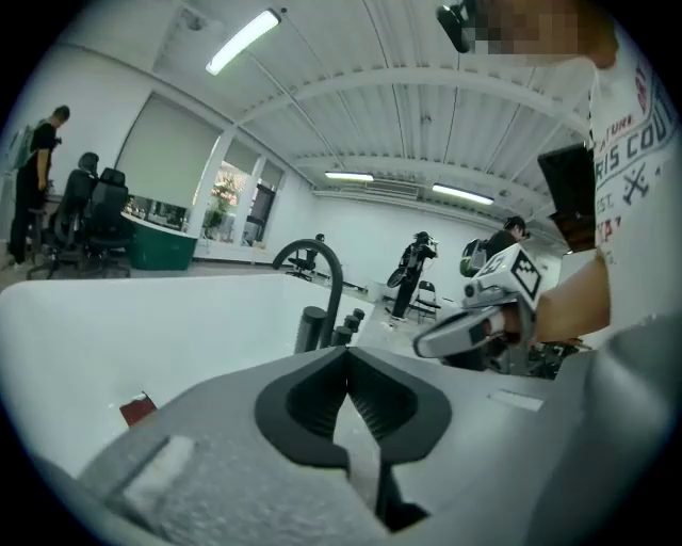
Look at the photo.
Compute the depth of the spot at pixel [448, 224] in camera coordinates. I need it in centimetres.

Approximately 346.5 centimetres

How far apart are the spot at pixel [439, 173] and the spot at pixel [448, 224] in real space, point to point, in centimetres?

Approximately 155.7 centimetres

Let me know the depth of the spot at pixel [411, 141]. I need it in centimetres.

Approximately 204.8 centimetres

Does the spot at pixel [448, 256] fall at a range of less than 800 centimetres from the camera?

Yes

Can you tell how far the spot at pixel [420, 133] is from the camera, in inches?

Approximately 71.6 inches

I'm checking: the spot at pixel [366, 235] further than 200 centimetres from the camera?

Yes

